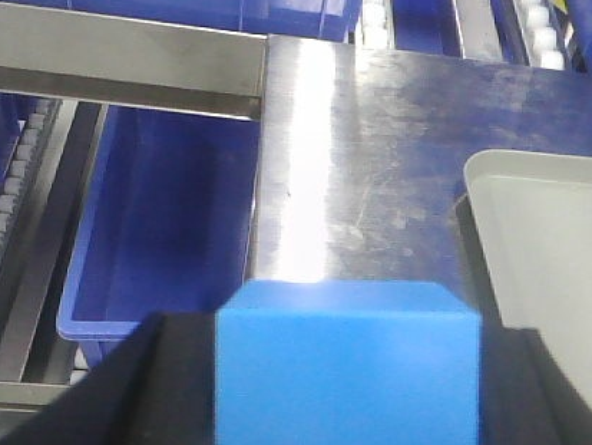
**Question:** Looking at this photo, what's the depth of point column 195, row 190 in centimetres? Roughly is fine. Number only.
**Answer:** 122

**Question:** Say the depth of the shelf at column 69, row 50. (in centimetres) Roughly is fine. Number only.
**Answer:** 60

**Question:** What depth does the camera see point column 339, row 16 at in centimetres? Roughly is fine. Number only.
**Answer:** 60

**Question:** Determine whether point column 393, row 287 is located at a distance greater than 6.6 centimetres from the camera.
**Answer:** Yes.

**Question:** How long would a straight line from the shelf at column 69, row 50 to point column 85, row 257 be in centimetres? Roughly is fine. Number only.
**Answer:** 35

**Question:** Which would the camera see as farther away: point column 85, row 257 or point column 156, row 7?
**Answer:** point column 85, row 257

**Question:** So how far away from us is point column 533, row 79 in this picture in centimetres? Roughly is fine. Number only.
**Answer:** 58

